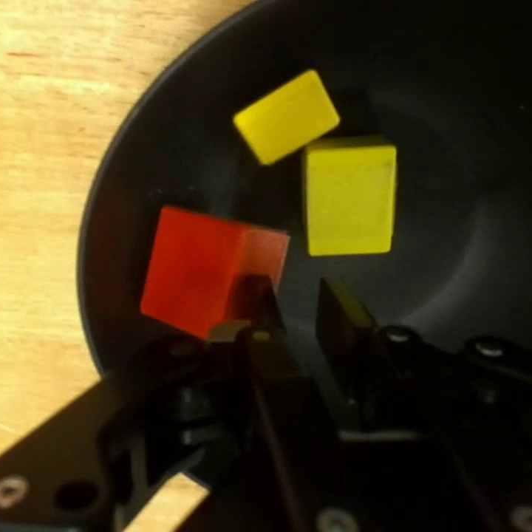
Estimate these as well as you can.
> Sweeping your gaze down the frame from its upper edge, which would you notice first, the red block at (212, 250) or the small yellow block at (290, 117)?
the small yellow block
> If you scatter-plot the objects' pixel coordinates on matplotlib's default y-up axes without inverting them, which of the red block at (212, 250) or the small yellow block at (290, 117) is plotted higher?
the red block
